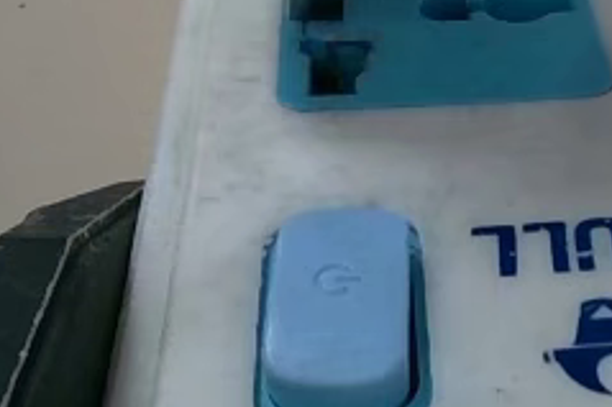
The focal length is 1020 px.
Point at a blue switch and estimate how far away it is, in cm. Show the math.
Location: (336, 334)
Opposite edges: (262, 316), (410, 316)
Size in pixels = 410 - 262 = 148 px
Real size ≈ 1.0 cm
Distance from the camera = focal length · real size / size in pixels = 1020 · 1.0 / 148 = 6.9 cm
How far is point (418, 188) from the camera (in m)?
0.08
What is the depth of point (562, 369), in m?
0.07
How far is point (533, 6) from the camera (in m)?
0.10
